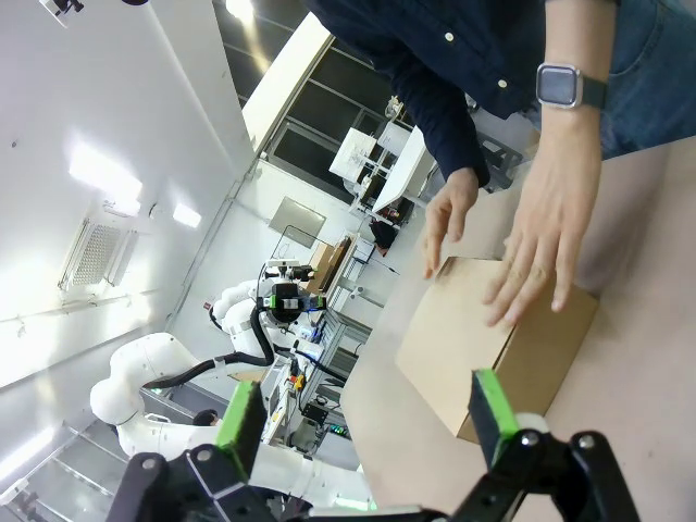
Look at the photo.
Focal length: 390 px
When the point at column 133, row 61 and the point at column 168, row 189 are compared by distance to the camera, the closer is the point at column 133, row 61.
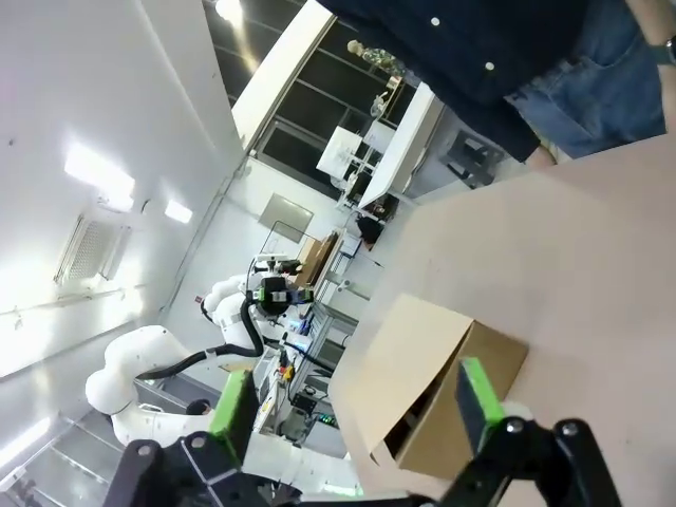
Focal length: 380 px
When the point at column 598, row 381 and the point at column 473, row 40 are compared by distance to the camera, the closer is the point at column 598, row 381.
